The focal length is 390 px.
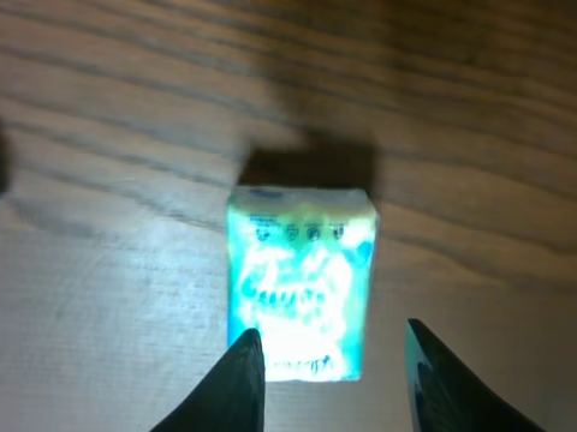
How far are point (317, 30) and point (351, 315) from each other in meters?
0.098

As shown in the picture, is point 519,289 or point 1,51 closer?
point 1,51

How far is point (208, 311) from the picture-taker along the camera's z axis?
173mm

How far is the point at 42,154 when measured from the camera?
0.145 meters

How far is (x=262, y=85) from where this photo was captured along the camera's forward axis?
0.456ft

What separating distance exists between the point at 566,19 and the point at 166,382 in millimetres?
224

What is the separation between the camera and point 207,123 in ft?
0.469

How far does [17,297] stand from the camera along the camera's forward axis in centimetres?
16.6

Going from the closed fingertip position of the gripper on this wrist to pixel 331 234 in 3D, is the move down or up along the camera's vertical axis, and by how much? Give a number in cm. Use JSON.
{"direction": "up", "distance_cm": 2.9}

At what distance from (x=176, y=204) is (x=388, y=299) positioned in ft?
0.330

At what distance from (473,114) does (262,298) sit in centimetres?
10.5

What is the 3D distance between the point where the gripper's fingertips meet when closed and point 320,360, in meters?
0.041

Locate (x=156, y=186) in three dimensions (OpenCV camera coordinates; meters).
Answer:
(-0.049, -0.011, 0.151)

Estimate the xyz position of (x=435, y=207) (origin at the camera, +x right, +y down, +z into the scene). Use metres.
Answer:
(0.062, -0.004, 0.159)

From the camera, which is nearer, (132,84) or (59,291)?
(132,84)

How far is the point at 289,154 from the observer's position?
0.149 metres

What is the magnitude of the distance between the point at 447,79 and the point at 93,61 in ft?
0.407

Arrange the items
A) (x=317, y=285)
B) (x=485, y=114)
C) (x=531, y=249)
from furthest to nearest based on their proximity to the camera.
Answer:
(x=531, y=249)
(x=485, y=114)
(x=317, y=285)

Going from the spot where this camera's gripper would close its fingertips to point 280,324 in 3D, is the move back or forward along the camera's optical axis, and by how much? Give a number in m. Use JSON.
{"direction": "forward", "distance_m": 0.034}

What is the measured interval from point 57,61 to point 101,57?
0.047 ft

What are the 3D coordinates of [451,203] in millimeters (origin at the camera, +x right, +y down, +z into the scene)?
(69, -5, 159)

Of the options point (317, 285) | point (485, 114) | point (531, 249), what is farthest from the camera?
point (531, 249)

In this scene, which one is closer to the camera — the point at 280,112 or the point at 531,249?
the point at 280,112

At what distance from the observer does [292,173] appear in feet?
0.497

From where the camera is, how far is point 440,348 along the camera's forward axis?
0.075 m

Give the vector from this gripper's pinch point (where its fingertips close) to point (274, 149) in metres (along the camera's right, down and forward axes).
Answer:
(-0.013, -0.060, 0.053)

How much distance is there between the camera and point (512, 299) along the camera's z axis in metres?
0.179
